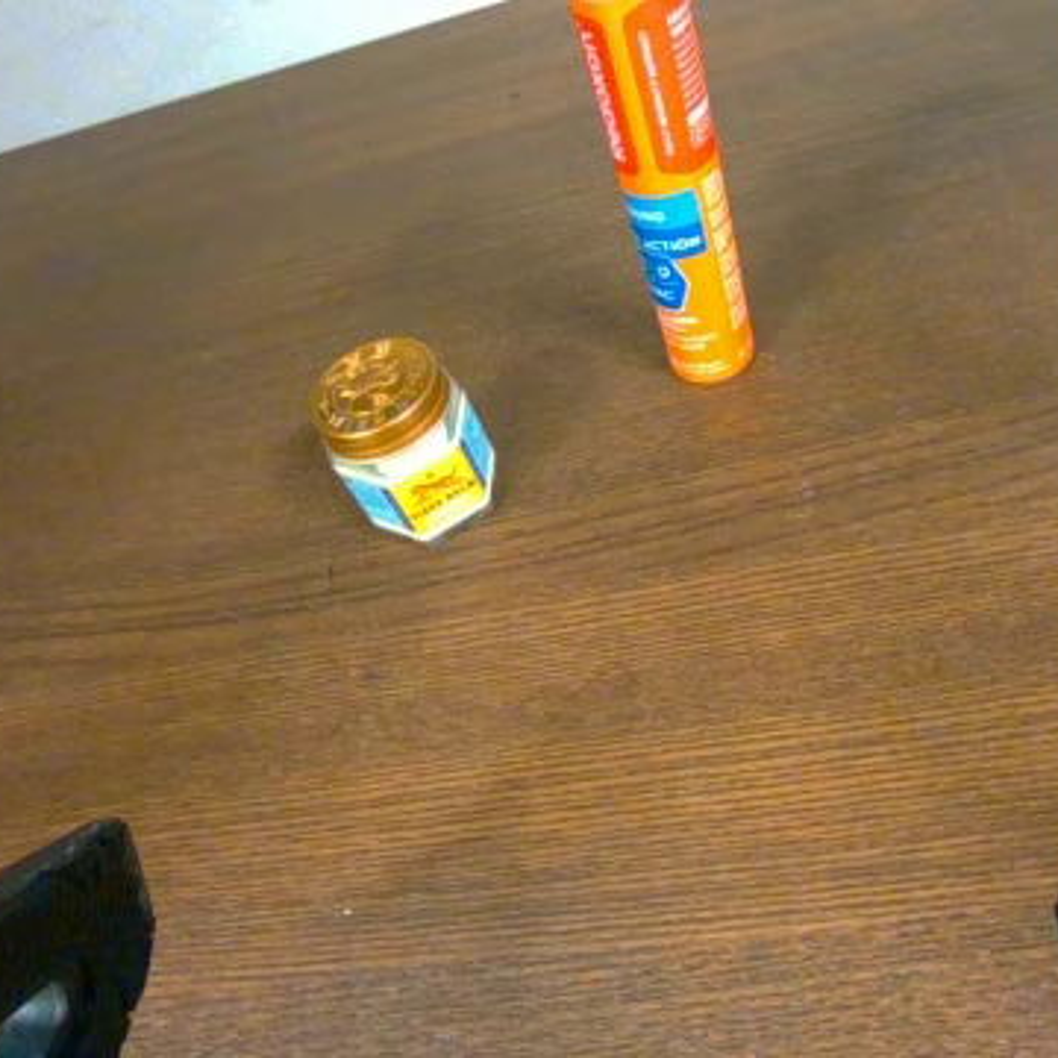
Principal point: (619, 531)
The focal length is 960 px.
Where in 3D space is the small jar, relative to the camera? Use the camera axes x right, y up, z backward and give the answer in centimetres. [-6.1, 3.2, -26.1]
